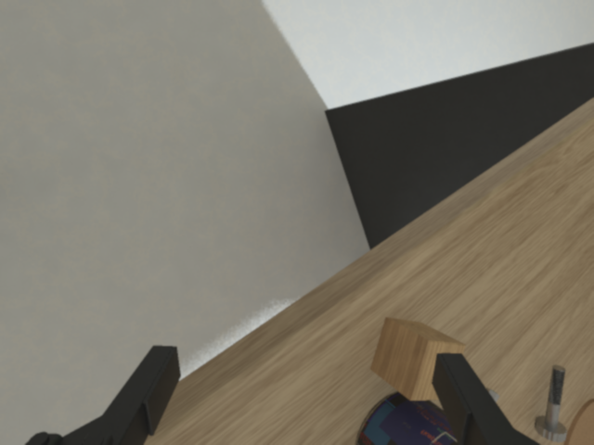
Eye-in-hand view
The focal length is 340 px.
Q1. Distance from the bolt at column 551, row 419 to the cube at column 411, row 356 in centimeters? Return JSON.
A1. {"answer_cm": 23.9}

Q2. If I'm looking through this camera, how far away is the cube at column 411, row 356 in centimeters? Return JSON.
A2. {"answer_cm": 18.9}

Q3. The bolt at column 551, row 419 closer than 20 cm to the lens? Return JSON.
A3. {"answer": false}

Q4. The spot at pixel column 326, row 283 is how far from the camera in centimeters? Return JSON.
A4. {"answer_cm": 21.8}

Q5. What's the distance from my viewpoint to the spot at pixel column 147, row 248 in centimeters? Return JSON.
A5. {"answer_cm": 101.1}

